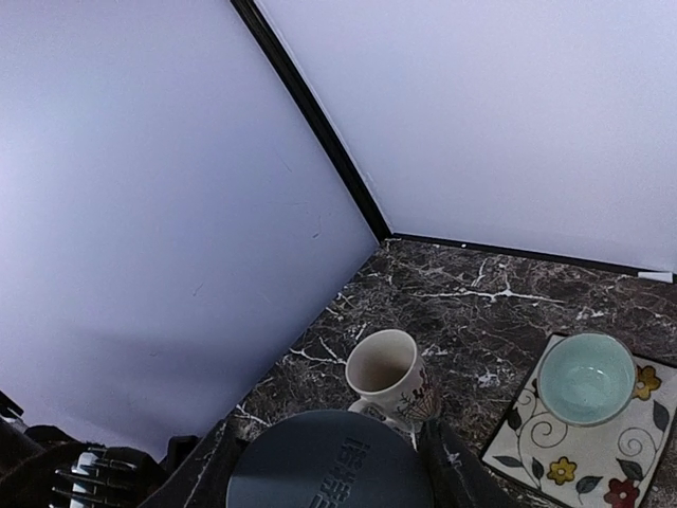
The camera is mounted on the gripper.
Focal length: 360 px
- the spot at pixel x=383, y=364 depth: 45 centimeters
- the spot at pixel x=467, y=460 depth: 7 centimeters
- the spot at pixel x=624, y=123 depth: 33 centimeters
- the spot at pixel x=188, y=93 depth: 59 centimeters
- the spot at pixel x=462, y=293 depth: 60 centimeters
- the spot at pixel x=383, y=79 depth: 58 centimeters
